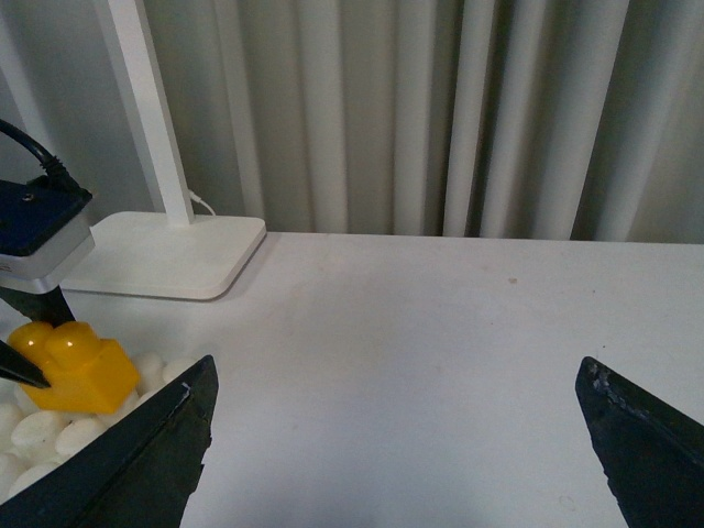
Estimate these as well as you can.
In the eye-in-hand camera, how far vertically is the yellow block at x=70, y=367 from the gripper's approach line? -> Just 10.1 centimetres down.
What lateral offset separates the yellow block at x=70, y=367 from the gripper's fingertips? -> Just about 16.7 centimetres to the left.
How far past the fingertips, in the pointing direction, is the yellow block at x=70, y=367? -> Looks like 10.8 centimetres.
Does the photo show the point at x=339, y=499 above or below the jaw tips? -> In the photo, the point at x=339, y=499 is below the jaw tips.
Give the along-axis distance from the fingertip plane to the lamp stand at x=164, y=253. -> That'd be 33.5 centimetres.
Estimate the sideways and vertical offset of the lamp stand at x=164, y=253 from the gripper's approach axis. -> Move the gripper 20.9 centimetres to the left and 14.9 centimetres down.
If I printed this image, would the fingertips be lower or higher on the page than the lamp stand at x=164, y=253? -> The fingertips are lower in the image.
